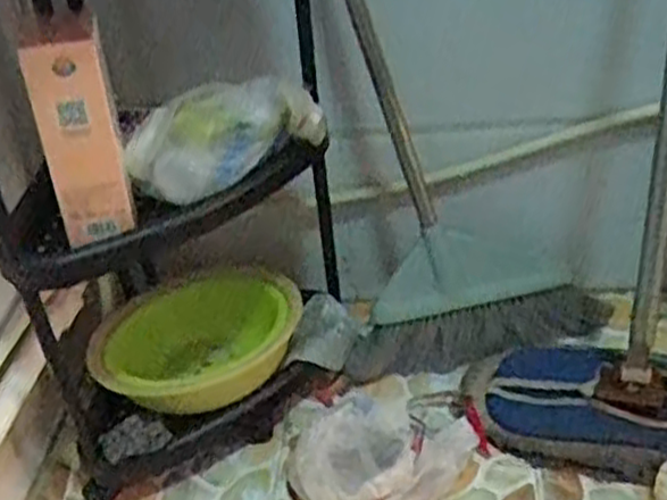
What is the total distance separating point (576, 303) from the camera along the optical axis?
1026 millimetres

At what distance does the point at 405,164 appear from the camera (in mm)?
937

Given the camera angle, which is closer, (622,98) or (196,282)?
(622,98)

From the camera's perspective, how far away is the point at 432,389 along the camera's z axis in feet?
3.397

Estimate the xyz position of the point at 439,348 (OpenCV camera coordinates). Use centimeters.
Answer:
(12.9, 12.0, 104.6)

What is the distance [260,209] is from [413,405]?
0.289 m

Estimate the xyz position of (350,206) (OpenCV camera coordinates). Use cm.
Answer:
(2.1, -5.3, 104.6)

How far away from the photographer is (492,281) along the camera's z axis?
1009mm

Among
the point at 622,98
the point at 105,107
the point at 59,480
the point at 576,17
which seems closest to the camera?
the point at 576,17

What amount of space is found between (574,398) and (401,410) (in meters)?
0.193

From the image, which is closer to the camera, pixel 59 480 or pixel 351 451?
pixel 351 451

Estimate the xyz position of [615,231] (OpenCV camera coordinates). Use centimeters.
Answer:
(35.1, -2.3, 106.2)

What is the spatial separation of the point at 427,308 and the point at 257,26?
0.411 meters

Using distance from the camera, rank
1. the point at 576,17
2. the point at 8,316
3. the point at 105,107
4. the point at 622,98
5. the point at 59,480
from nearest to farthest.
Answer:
the point at 576,17, the point at 105,107, the point at 622,98, the point at 8,316, the point at 59,480

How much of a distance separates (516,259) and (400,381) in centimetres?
20.5

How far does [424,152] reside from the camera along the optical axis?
1.030m

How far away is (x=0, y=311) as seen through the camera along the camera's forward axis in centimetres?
89.6

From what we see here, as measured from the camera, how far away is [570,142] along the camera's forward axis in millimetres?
891

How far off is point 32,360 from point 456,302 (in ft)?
1.614

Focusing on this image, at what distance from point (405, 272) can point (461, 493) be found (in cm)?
27.7

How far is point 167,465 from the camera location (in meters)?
0.998

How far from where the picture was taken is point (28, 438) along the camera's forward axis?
0.989 m

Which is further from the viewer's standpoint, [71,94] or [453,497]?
[453,497]
